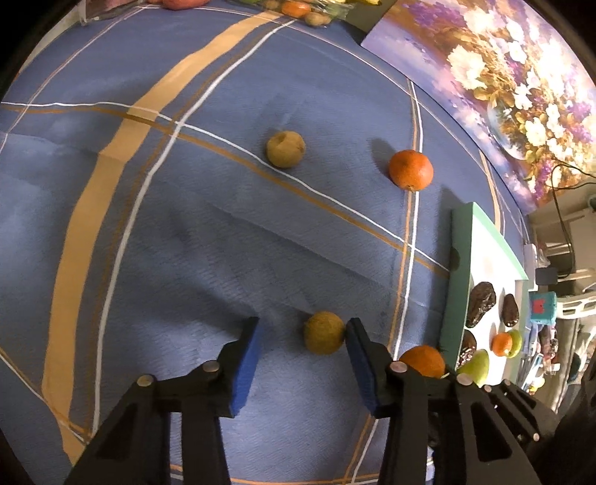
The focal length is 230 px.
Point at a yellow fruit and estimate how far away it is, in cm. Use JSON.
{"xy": [323, 332], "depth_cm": 11.3}
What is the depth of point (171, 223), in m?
0.11
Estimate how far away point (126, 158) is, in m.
0.10
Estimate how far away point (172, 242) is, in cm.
11.0
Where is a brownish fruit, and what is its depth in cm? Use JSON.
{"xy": [285, 149], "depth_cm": 12.6}
